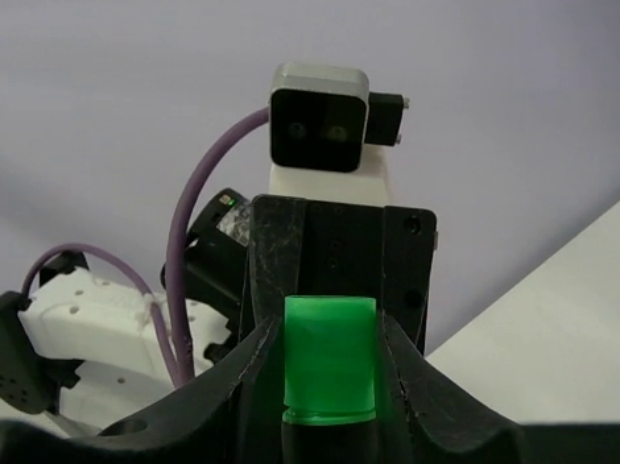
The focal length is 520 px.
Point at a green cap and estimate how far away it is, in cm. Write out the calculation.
Location: (329, 331)
Opposite edges: (331, 297), (331, 425)
Size in the image = 425 - 297 = 128 px
Physical size ≈ 3.3 cm
Distance from the camera = focal length * physical size / size in the image = 520 * 3.3 / 128 = 13.4 cm
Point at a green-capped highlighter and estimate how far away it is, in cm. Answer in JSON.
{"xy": [329, 430], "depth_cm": 13.6}
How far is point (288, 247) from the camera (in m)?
0.202
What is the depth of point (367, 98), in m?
0.217
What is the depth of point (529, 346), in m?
0.604
